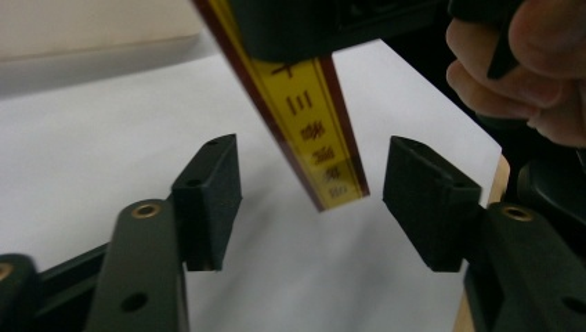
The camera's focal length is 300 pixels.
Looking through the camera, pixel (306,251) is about 6.7 inches away.
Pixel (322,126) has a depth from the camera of 3.7 inches.
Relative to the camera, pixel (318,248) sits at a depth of 6.9 inches.
